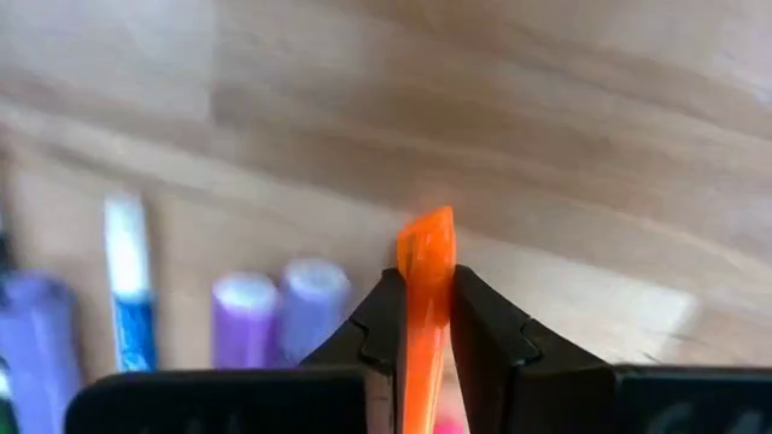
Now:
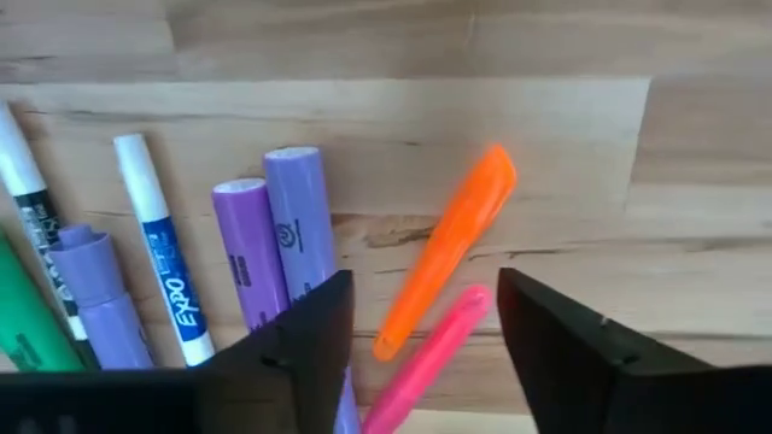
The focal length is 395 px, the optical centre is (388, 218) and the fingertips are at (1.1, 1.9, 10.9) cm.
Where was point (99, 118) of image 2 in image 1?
[94, 168]
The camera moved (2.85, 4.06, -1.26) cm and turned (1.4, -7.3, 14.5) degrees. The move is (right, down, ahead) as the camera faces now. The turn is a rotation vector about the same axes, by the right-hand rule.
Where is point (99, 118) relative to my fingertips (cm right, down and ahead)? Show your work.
Same point in image 1: (94, 168)
Lens distortion: small
Without the rotation = (94, 168) rotated by (-1.4, 7.3, -14.5) degrees = (164, 244)
Shift in y = 244 − 118 = 126 px
Pixels from centre = 244 − 218 = 26 px
Depth = (focal length × move down − pixels from centre × move ahead) / shift = (395 × 4.06 − 26 × (-1.26)) / 126 = (1603.7 − (-32.76)) / 126 = 1636.46 / 126 = 13.0 cm
Right of the camera ≈ -9.7 cm
Down from the camera ≈ -3.3 cm
Offset = (right, down, depth) − fingertips = (-9.7, -3.3, 13.0) − (1.1, 1.9, 10.9) = (-10.8, -5.2, 2.1) cm
Would closing now pinch that exact spot? no
